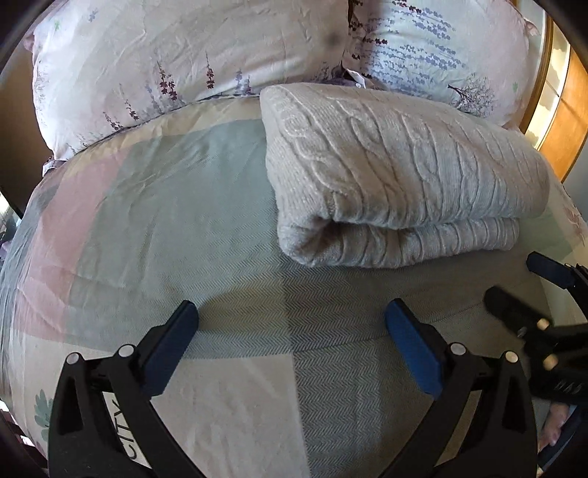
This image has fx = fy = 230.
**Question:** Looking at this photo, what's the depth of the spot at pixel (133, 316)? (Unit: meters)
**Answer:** 0.107

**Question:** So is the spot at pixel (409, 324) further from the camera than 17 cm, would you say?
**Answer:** No.

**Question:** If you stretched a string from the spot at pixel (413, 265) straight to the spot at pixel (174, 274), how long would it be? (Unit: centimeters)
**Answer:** 14.6

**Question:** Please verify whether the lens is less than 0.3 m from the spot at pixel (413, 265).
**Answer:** Yes.

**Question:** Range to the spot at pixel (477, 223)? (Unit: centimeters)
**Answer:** 10.6

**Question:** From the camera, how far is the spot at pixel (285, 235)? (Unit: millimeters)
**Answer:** 91

